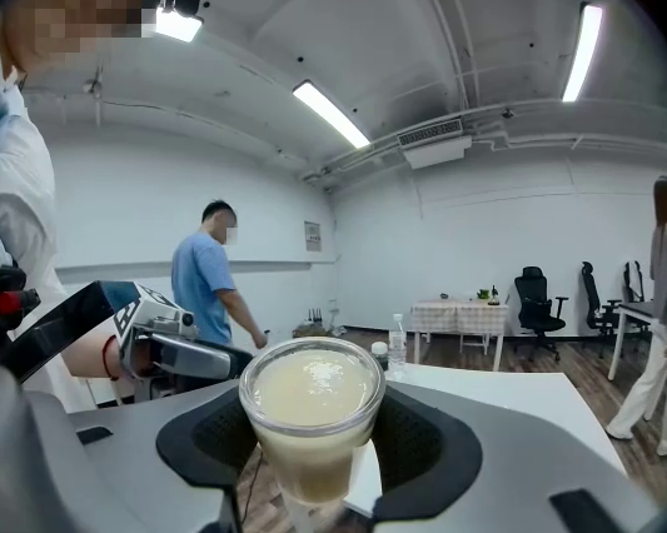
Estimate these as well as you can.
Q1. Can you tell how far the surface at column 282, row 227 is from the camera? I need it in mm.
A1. Approx. 2946 mm

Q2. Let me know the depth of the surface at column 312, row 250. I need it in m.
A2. Approx. 3.467 m

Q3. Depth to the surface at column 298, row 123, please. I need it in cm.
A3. Approx. 230.2 cm

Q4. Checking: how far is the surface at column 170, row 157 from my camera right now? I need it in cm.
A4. Approx. 163.9 cm

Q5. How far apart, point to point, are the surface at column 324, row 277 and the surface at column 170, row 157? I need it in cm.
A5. Approx. 313.1 cm

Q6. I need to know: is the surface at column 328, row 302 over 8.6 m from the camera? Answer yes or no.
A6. No

